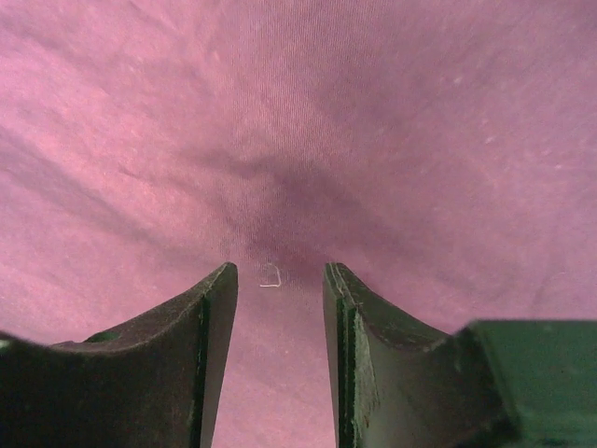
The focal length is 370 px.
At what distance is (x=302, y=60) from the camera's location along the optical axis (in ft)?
0.440

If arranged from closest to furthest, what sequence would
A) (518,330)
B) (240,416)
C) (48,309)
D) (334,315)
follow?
(518,330) → (334,315) → (48,309) → (240,416)

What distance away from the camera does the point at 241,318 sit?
199 mm

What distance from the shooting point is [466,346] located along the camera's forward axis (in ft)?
0.123

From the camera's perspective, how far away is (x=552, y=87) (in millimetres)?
126

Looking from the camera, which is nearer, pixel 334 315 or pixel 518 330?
pixel 518 330

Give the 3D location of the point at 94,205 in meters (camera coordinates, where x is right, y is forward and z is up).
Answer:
(-0.100, 0.178, 0.011)

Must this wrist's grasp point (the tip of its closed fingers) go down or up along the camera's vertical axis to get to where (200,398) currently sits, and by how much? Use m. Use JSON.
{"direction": "down", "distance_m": 0.024}

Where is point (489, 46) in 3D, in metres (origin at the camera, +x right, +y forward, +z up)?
(0.065, 0.123, 0.062)

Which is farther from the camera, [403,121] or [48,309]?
[48,309]

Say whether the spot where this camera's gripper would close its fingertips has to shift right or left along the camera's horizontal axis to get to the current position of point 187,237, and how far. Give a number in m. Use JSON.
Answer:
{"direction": "left", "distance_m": 0.046}

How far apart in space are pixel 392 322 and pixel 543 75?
106mm

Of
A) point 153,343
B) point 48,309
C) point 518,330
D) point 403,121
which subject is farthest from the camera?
point 48,309

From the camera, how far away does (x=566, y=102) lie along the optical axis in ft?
0.419

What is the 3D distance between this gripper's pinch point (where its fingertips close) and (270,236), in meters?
0.026

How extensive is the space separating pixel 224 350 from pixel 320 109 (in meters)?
0.094

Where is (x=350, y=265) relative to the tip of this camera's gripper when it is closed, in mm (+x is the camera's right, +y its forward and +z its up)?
(32, 24, -1)

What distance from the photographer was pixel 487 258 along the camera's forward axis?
0.160 m

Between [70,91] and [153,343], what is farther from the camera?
[70,91]

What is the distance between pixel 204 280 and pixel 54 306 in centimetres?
15.7

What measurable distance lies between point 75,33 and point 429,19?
0.132m

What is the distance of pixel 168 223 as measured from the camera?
0.177 metres

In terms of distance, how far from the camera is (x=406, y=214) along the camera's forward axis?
0.156 m

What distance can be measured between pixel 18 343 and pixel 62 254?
19.2 centimetres

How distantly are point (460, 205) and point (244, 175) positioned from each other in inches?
3.60

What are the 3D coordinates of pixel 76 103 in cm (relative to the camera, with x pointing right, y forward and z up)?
(-9.5, 15.4, 5.3)

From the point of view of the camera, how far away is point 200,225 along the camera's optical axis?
0.175m
